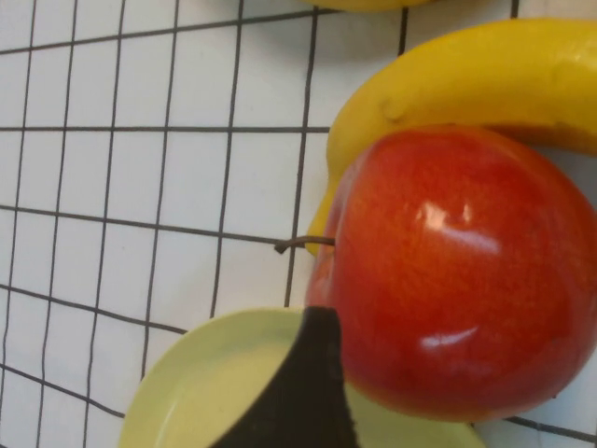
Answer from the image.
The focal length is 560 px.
Question: Please tell me the depth of the pale yellow plate located at 215,388 as seen from the camera.
Answer: about 25 centimetres

Question: From this vantage point, how far off is the red apple located at 457,271?
Answer: about 13 centimetres

Question: Measure how far pixel 116,402 and the red apple located at 457,271 are from each other.
Answer: about 22 centimetres

Question: closest to cam between pixel 226,326 and pixel 403,371?
Answer: pixel 403,371

Question: What is the depth value of pixel 62,188?
Answer: about 31 centimetres

Question: Let me know how far beyond pixel 483,382 pixel 416,71 sits along the viewing direction.
Answer: about 5 centimetres

Question: Depth to pixel 428,342, please.
Answer: about 13 centimetres

Question: Would you say pixel 116,402 sits under 10 centimetres away from the camera?
Answer: no

